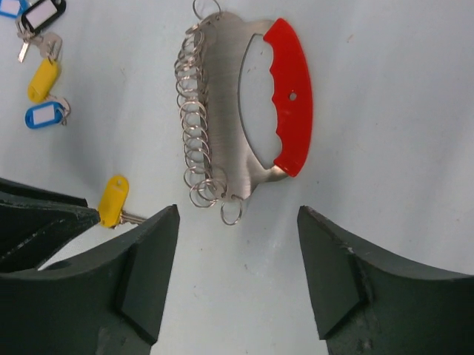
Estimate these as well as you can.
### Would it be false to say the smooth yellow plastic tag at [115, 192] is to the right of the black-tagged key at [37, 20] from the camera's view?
No

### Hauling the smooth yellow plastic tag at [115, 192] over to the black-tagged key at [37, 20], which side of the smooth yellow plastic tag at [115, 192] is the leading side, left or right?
Left

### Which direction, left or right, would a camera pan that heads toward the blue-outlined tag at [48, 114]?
Left

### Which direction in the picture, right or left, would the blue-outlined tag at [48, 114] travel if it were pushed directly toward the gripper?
Right

